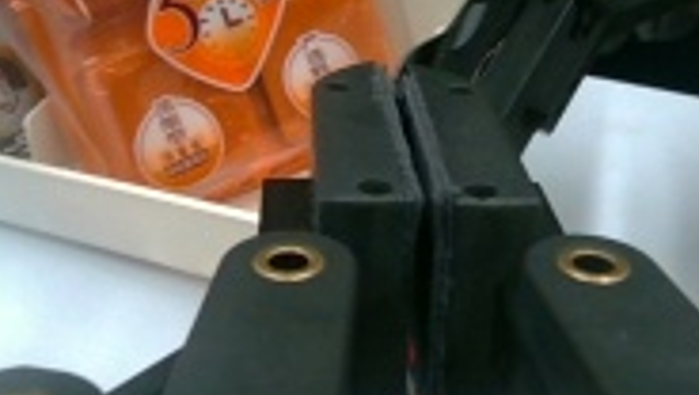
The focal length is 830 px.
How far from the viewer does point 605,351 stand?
0.066 m

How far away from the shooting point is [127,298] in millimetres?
329

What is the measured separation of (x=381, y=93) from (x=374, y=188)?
33 millimetres

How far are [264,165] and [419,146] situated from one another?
0.237m

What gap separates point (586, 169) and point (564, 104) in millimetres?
239

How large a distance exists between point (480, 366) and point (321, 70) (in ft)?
0.852

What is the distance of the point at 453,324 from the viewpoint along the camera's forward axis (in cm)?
8.9

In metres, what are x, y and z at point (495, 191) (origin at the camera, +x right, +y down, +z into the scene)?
(0.015, -0.001, 0.087)

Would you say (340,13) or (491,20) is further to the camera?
(340,13)

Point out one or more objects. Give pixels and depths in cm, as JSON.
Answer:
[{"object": "white tray", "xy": [104, 210], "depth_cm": 31.2}]

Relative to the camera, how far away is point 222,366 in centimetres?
6.5

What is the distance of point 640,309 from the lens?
71mm

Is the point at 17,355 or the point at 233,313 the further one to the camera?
the point at 17,355

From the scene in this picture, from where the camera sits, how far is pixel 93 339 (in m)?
0.312

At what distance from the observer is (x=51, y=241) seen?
1.150 feet

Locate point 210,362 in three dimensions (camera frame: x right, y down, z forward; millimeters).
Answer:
(-11, 13, 65)

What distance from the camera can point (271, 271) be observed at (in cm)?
7.8

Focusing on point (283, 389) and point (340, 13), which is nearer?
point (283, 389)
